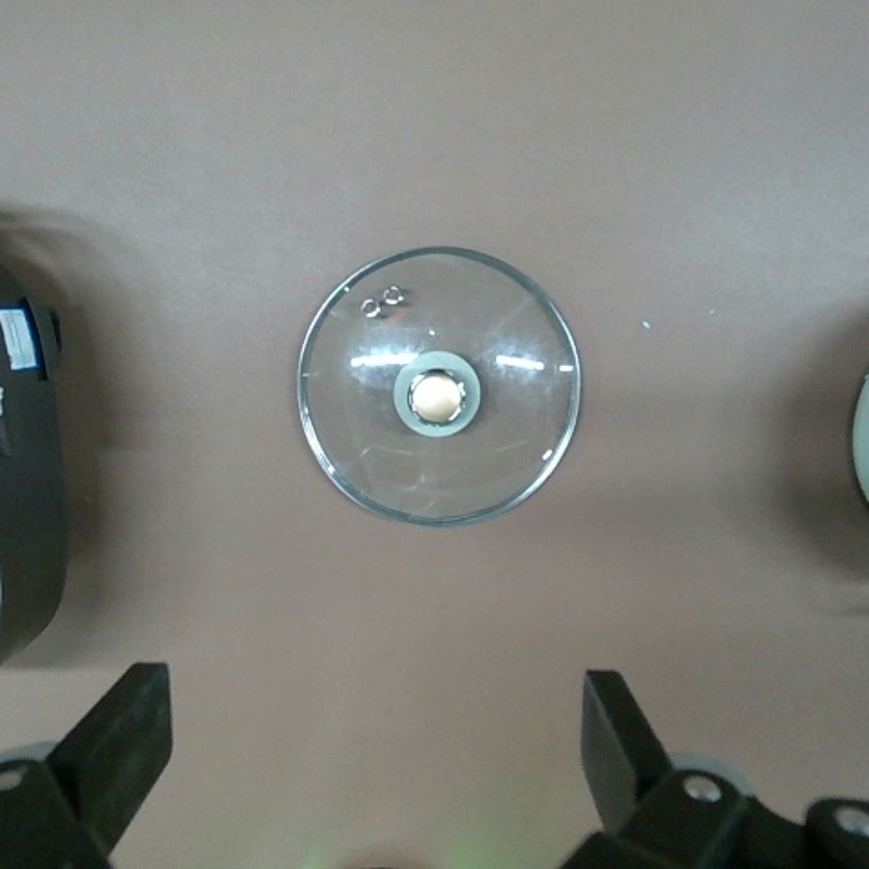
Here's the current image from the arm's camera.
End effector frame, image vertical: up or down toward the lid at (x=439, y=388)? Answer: up
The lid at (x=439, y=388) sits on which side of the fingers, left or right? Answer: right
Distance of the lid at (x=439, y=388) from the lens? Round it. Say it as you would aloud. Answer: fifty-five centimetres
